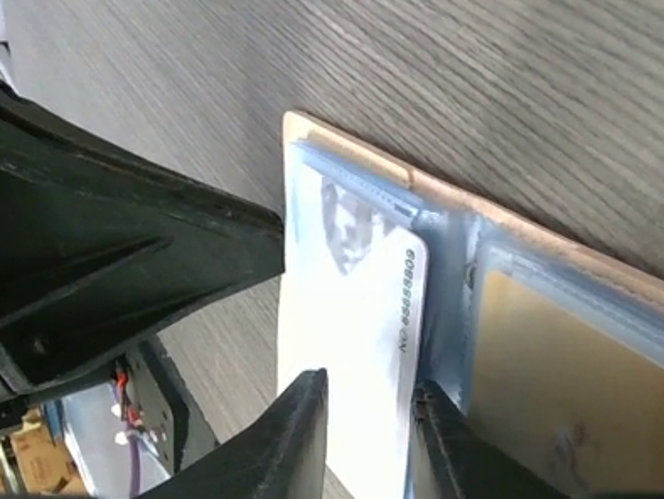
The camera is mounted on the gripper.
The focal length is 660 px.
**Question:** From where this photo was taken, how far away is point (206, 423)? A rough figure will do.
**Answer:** approximately 34 cm

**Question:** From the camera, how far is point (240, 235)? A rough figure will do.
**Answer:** approximately 18 cm

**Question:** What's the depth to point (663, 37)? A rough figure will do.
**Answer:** approximately 9 cm

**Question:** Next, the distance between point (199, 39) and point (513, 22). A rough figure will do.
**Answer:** approximately 14 cm

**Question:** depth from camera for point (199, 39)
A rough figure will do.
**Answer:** approximately 23 cm

